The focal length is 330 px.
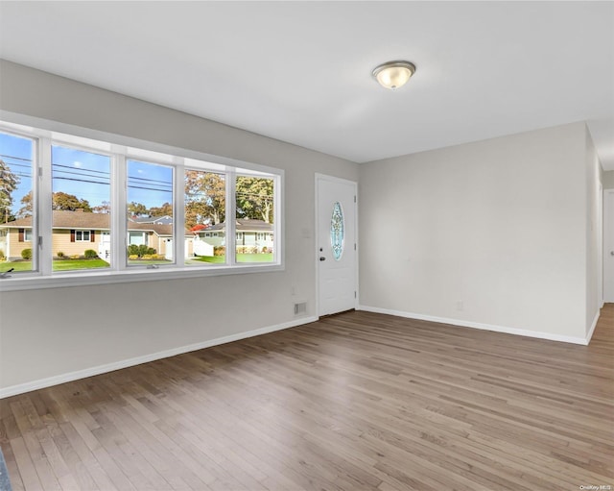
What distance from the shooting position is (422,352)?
3793 mm

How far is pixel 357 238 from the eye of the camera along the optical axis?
622cm

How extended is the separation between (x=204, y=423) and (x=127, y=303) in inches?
64.5

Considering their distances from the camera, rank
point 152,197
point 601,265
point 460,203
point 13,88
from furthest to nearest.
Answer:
point 601,265 > point 460,203 > point 152,197 > point 13,88

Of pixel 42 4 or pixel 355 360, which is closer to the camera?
pixel 42 4

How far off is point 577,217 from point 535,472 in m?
3.41

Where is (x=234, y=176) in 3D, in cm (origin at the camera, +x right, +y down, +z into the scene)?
(-96, -92, 445)

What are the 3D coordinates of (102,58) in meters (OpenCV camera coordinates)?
(-1.64, -1.50, 2.67)

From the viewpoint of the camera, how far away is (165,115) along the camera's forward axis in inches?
142

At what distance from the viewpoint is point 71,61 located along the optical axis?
2711 millimetres

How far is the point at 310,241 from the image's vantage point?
17.3 feet

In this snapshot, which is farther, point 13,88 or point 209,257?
point 209,257

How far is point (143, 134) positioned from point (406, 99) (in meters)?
2.72

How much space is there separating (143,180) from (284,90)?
1.84m

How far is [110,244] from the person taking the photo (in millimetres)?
3469

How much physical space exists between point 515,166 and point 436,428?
12.3ft

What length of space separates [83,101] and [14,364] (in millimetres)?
2342

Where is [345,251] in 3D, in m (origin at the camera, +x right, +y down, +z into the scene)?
(0.70, 0.10, 5.98)

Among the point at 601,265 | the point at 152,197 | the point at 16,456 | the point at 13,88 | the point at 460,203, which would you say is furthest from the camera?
the point at 601,265

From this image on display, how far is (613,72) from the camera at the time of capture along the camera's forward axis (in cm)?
286

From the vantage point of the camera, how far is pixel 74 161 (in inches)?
128

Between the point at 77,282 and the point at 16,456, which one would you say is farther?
the point at 77,282

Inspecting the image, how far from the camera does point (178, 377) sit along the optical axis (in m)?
3.09
